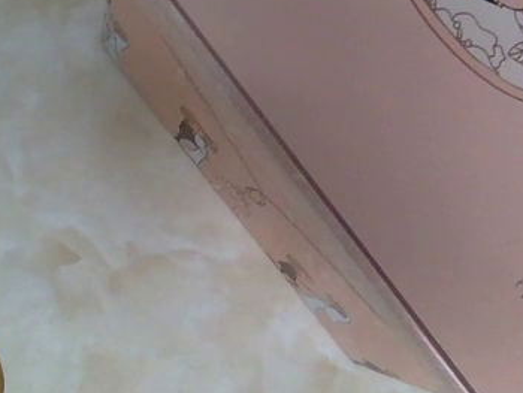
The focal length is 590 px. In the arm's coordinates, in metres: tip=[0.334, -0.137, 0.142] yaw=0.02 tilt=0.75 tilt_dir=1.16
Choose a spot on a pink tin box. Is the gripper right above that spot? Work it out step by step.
Pink tin box: at (449, 32)
Where the gripper would land: (160, 316)
Error right in the image ~ 0.064 m
Error up in the image ~ 0.083 m
Image right, in the arm's axes = (cos(yaw), sin(yaw)) = (cos(0.02), sin(0.02)) = (1.000, 0.020)
Image up, in the arm's axes = (-sin(yaw), cos(yaw)) = (-0.020, 1.000)
Move = error right * image right + error up * image up = 0.064 * (1.000, 0.020) + 0.083 * (-0.020, 1.000) = (0.062, 0.084) m
New position = tip + move = (0.334, -0.137) + (0.062, 0.084) = (0.396, -0.053) m
Distance to move = sqrt(0.062**2 + 0.084**2) = 0.104 m
Lined up (within 0.02 m)? 0.104 >= 0.02, so no
